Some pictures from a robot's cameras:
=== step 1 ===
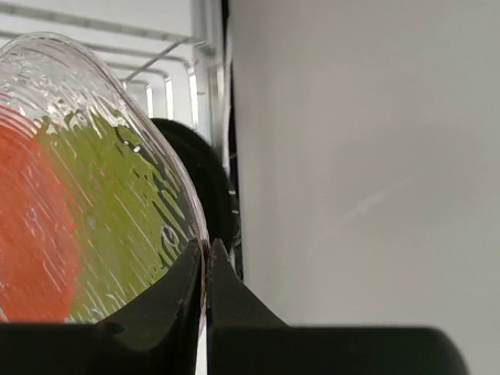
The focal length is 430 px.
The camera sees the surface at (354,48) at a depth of 448 mm.
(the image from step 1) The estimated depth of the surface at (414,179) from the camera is 413 mm.
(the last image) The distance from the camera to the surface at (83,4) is 383 mm.
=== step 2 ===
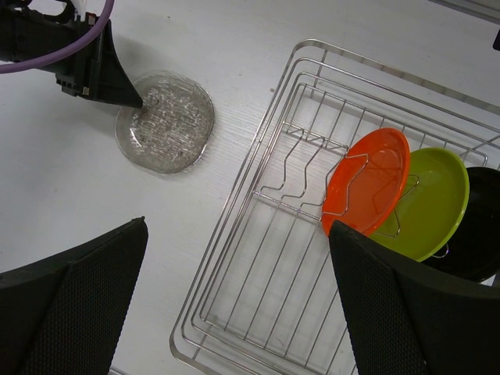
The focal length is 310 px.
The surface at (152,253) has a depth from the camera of 464 mm.
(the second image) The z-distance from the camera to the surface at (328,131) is 453 mm.
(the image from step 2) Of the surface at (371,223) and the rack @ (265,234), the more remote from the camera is the rack @ (265,234).
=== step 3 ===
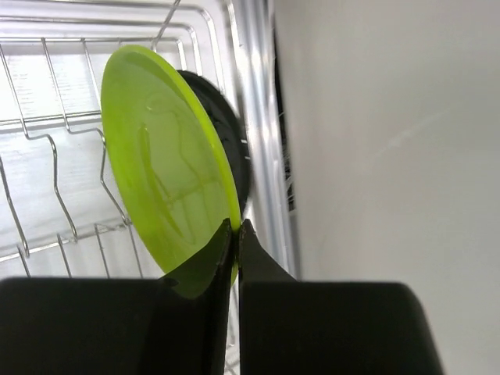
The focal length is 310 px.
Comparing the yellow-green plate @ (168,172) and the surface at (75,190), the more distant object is the surface at (75,190).
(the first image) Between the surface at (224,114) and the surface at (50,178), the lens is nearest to the surface at (50,178).
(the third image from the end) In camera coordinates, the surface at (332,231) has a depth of 482 mm.
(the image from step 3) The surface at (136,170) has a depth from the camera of 221 mm.
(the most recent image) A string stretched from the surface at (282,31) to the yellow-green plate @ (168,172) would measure 326 mm.
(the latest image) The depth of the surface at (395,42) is 298 mm.
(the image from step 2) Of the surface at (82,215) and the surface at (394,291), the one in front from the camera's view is the surface at (394,291).
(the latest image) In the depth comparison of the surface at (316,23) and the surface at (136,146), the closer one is the surface at (136,146).
